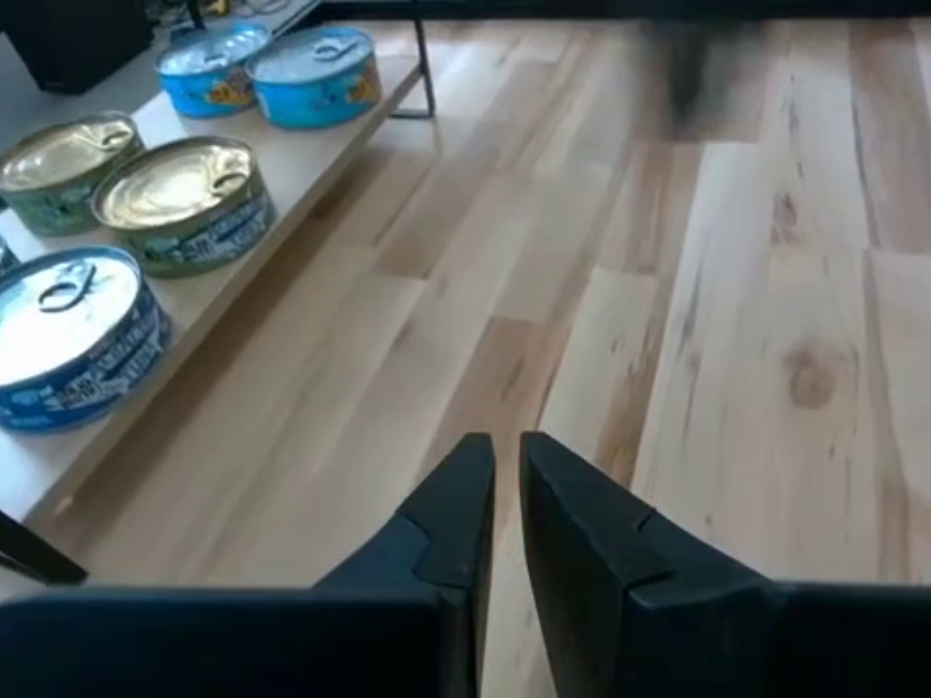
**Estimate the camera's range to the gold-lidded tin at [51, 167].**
36 cm

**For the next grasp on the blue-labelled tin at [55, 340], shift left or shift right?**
Left

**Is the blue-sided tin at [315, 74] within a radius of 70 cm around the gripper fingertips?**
Yes

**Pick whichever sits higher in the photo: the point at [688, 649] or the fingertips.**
The fingertips

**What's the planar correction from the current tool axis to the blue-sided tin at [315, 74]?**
Left 10 cm, up 9 cm

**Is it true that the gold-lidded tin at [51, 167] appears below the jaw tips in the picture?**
No

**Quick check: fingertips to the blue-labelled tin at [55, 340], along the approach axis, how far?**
14 cm

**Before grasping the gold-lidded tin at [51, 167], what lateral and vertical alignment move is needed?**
Left 24 cm, up 3 cm

